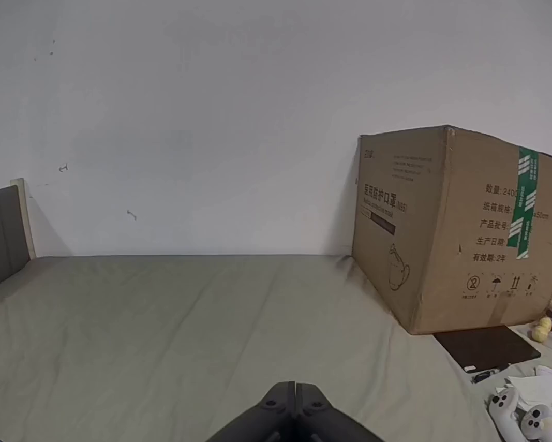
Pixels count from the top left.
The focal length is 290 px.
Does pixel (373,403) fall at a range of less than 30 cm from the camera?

no

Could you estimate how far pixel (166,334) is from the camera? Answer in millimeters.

around 618 mm

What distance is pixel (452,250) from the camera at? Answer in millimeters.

around 586 mm

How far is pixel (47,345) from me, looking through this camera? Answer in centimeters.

around 52.2 cm

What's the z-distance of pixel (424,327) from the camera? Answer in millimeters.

around 633 mm

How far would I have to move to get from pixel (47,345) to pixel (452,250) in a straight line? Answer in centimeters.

around 97.6 cm

